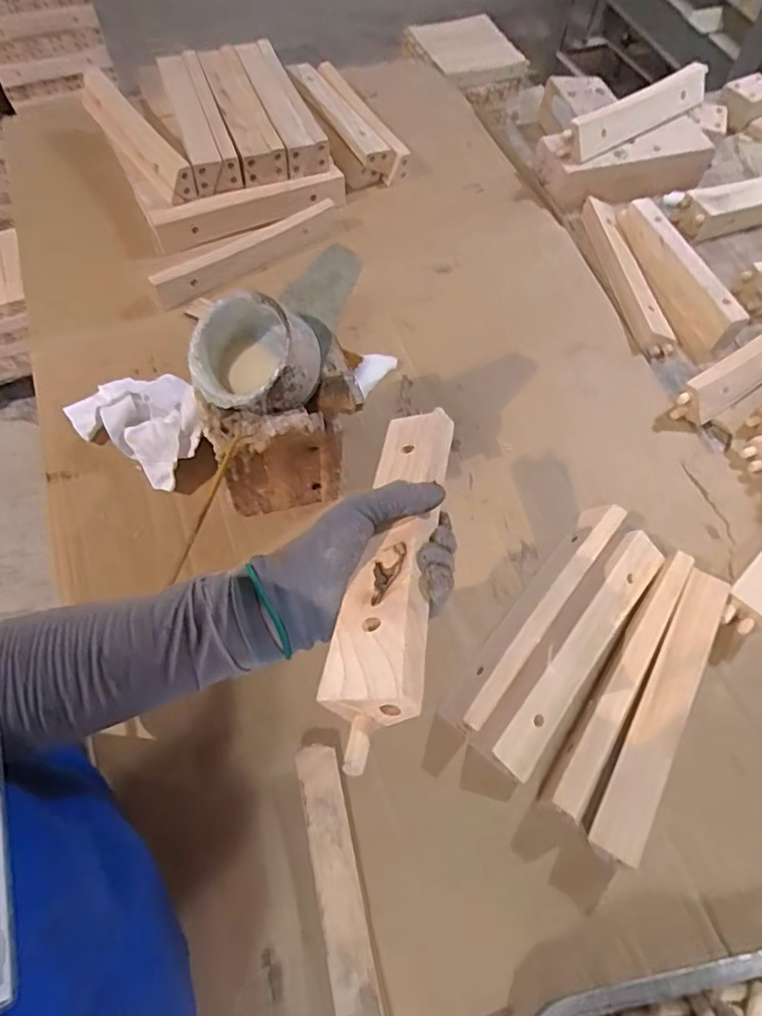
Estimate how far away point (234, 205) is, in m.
0.715
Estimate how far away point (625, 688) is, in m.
0.475
